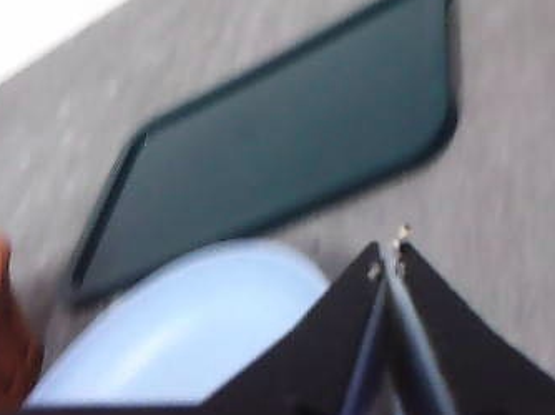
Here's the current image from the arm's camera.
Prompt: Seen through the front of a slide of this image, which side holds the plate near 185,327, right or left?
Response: left

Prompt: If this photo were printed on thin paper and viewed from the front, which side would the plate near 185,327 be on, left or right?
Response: left

